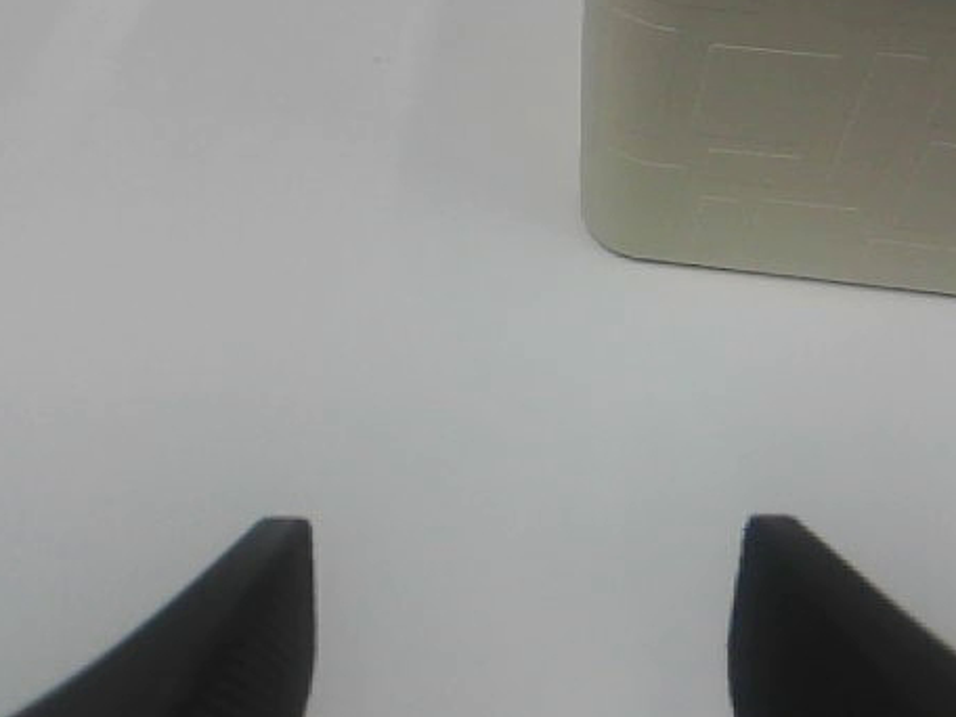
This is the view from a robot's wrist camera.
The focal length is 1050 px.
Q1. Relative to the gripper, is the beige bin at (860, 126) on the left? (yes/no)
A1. No.

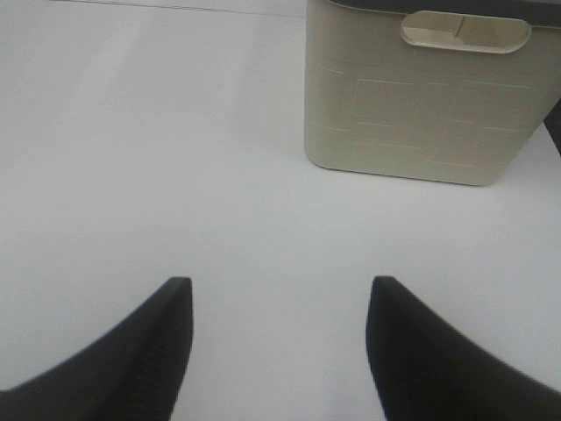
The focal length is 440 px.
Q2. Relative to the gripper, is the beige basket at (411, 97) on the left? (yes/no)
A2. No.

